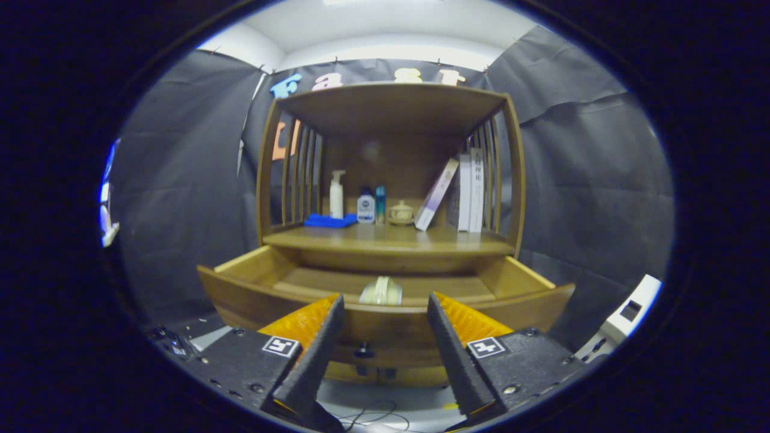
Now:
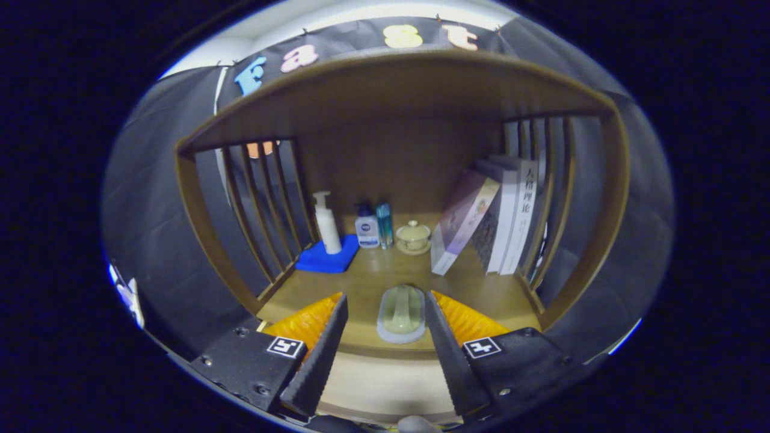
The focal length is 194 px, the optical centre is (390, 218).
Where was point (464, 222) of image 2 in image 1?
[437, 187]
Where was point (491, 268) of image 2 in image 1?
[461, 227]
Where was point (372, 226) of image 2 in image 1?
[370, 203]
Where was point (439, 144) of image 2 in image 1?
[423, 151]
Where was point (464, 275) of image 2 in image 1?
[440, 231]
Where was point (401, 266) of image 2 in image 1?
[391, 232]
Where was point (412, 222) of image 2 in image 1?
[401, 201]
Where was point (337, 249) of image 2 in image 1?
[340, 216]
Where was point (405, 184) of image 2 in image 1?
[397, 176]
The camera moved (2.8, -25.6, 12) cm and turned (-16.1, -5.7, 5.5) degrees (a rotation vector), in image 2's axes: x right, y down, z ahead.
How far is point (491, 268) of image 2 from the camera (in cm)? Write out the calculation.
Match in image 1: (461, 227)
Lens distortion: too large to triangulate
Depth ≈ 34.7 cm
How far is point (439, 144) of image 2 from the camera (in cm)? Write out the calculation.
Match in image 1: (423, 151)
Lens distortion: too large to triangulate
Depth ≈ 41.1 cm
